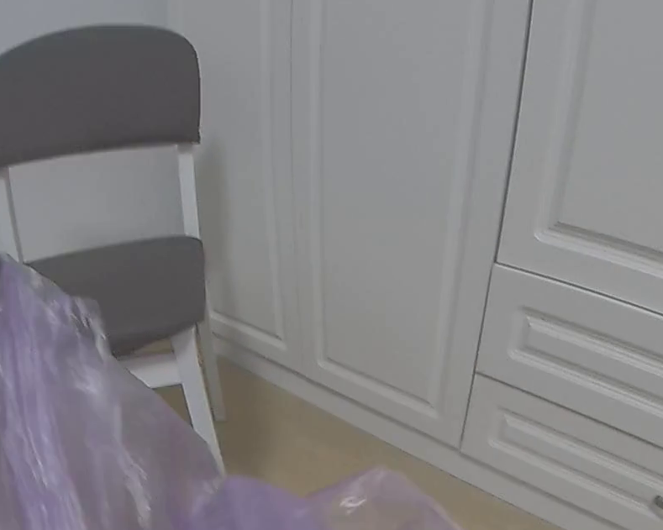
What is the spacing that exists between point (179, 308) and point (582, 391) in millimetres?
547

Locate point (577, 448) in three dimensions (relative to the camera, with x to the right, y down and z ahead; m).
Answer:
(0.383, 0.266, 0.563)

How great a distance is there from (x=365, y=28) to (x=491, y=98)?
0.749ft

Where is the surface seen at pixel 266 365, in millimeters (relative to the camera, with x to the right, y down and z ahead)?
(-165, 245, 1082)

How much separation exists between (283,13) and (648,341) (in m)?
0.766

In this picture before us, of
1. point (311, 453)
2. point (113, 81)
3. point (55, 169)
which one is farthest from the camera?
point (55, 169)

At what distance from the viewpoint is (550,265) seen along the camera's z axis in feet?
1.803

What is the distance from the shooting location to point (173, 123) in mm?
737

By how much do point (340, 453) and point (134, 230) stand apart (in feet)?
2.788

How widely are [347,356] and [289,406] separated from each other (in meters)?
0.247

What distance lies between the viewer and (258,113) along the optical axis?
0.852m

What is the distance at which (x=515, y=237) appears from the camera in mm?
577

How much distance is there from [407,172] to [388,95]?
119mm

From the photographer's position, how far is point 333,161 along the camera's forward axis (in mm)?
761

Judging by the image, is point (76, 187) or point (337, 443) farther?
point (76, 187)

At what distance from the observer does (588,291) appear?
518mm

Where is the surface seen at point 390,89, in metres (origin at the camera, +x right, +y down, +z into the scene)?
(0.080, -0.263, 0.656)

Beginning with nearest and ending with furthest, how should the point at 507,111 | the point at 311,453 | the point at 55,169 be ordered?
1. the point at 507,111
2. the point at 311,453
3. the point at 55,169

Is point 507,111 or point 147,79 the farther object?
point 147,79

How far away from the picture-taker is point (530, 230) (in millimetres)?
560

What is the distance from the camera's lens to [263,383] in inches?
43.16

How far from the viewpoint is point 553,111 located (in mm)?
508

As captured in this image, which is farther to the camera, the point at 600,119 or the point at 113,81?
the point at 113,81
